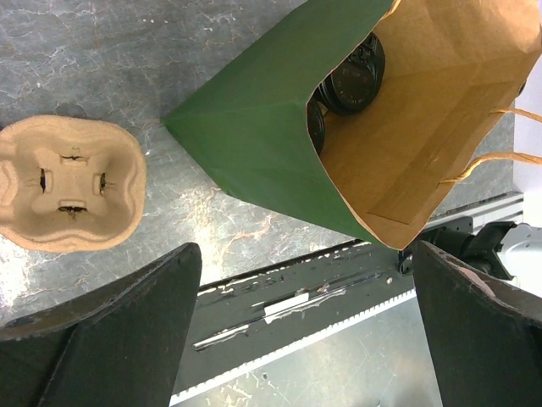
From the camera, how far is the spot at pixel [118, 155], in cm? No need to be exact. Looks like 33 cm.
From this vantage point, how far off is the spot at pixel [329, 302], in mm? Depth: 538 mm.
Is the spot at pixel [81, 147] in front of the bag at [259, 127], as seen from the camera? No
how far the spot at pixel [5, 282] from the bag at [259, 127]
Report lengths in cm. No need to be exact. Close to 30 cm.
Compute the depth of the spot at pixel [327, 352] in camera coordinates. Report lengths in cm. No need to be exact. Approximately 55 cm.
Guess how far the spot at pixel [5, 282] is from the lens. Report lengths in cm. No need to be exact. I'd say 36 cm.
